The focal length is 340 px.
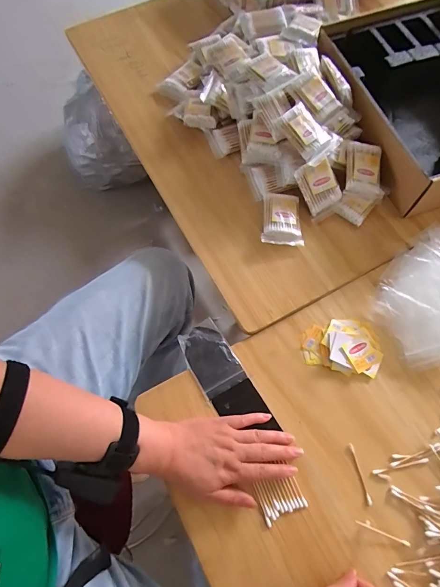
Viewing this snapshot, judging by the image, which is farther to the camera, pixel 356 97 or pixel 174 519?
pixel 174 519

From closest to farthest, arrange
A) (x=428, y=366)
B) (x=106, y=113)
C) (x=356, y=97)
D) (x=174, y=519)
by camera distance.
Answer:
(x=428, y=366)
(x=356, y=97)
(x=174, y=519)
(x=106, y=113)

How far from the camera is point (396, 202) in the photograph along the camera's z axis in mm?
558

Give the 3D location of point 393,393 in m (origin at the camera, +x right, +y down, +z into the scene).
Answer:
(0.233, 0.135, 0.449)

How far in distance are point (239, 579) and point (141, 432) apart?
0.205 m

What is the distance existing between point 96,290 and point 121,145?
0.748 metres

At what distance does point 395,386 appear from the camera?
17.83 inches

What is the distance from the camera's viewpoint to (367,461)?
417mm

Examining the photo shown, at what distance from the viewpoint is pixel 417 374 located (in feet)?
1.494

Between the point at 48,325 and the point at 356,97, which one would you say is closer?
the point at 48,325

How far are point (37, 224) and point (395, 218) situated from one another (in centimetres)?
139.9

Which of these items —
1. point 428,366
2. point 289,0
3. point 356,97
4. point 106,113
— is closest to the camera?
point 428,366

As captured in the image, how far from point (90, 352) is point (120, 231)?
845 millimetres

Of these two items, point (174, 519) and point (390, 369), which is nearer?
point (390, 369)

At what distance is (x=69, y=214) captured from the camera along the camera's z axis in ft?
4.563

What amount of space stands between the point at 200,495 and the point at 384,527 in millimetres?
221

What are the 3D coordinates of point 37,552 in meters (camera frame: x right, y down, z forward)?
(-0.174, 0.247, 0.316)

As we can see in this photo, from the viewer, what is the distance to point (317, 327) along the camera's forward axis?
48.6cm

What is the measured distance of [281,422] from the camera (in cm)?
43.9

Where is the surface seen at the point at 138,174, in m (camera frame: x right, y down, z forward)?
(-0.281, -0.405, 1.183)

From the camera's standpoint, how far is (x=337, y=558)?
0.380m

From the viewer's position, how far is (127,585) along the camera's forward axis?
1.345 ft

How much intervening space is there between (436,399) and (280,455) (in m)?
0.226
